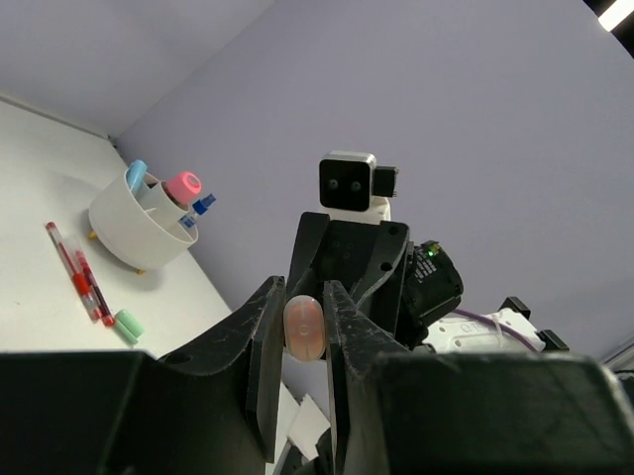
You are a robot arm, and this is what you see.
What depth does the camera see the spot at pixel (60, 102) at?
0.725 m
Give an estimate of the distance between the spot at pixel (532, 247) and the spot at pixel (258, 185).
0.584 m
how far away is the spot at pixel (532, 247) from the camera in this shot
0.768 m
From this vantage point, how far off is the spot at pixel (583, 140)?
0.750 m
